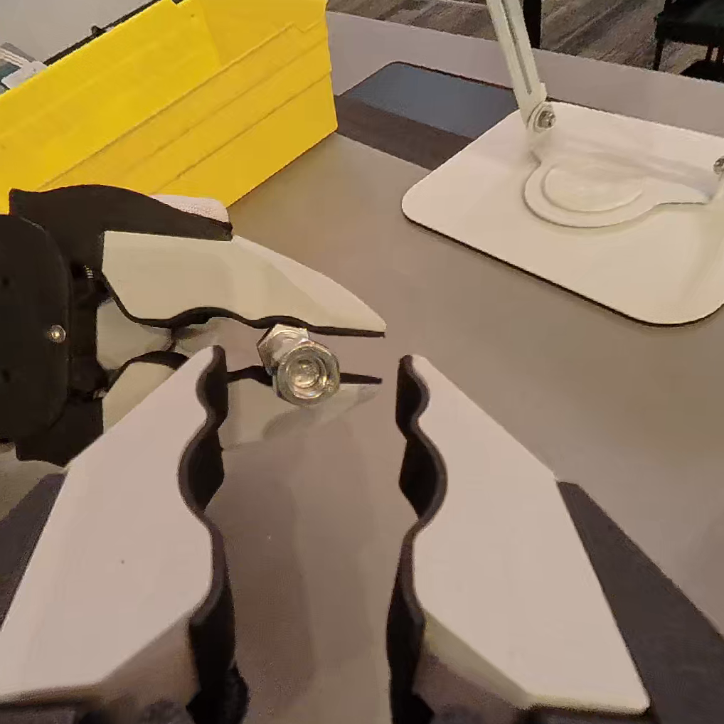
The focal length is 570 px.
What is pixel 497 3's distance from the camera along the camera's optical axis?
0.374 metres

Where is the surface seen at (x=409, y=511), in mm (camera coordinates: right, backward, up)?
(21, -282, -77)

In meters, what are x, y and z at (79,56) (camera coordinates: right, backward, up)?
(-0.271, -0.545, 0.283)

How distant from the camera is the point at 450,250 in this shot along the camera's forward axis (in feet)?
1.341

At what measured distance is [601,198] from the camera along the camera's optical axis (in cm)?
39.6

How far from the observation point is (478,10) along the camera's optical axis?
3.410 meters

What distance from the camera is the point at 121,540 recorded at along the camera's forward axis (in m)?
0.075

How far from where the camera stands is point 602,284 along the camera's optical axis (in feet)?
1.162

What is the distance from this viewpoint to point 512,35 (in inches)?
15.66

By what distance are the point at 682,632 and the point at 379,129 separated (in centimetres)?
52.5

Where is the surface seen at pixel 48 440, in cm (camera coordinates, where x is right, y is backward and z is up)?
(-10.8, -18.3, -2.8)

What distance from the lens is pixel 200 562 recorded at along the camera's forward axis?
0.242 ft

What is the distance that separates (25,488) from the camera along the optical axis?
338 mm
